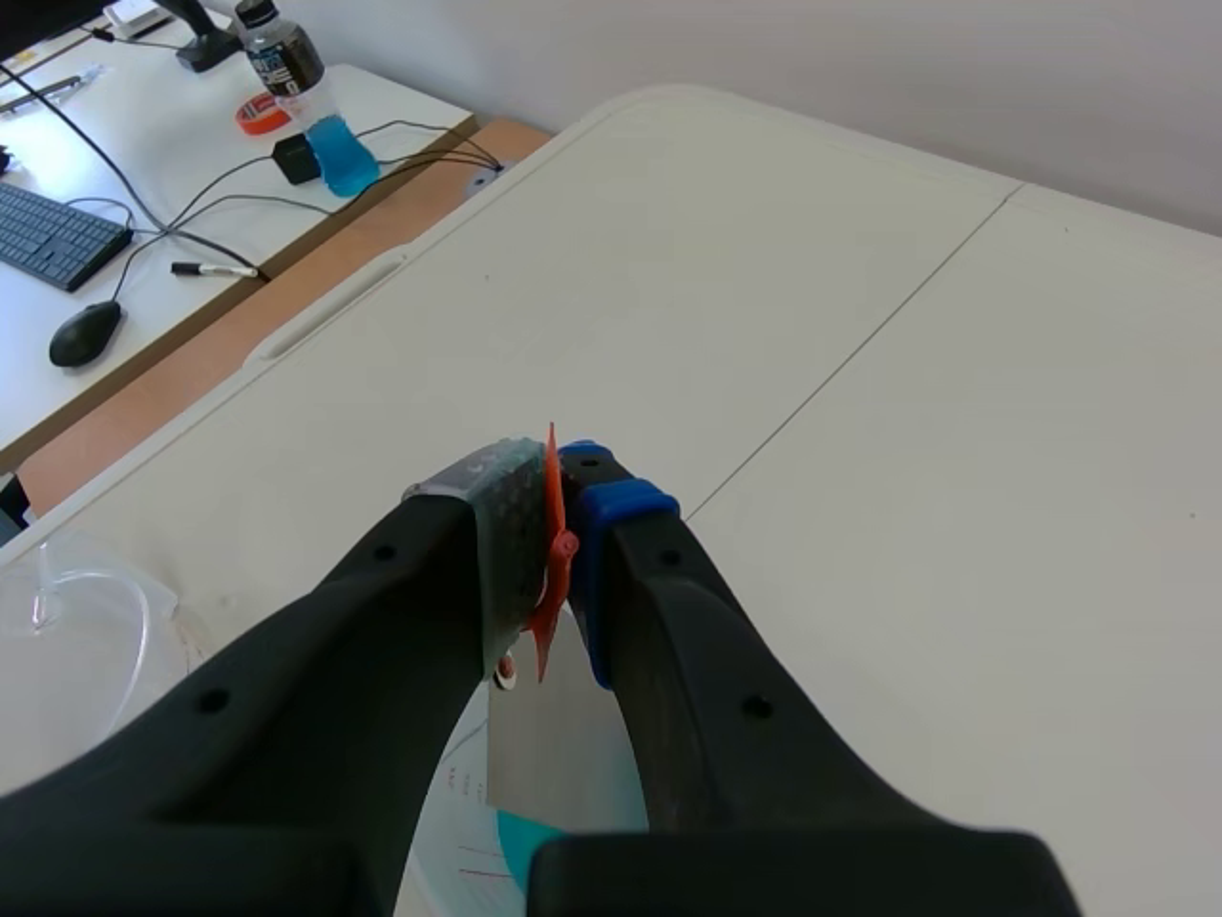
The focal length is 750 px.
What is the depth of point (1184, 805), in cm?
21.5
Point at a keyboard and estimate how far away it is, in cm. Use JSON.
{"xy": [58, 243], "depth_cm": 100.6}
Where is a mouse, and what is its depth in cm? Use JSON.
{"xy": [79, 342], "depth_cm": 84.4}
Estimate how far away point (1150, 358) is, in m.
0.301
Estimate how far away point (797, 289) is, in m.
0.370
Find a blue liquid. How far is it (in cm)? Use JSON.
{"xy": [350, 167], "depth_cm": 91.8}
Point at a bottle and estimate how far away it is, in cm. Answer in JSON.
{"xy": [287, 62], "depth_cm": 80.0}
